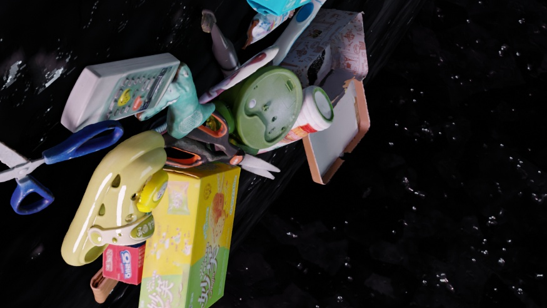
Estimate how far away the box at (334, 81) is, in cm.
98.6
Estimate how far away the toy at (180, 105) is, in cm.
60.3
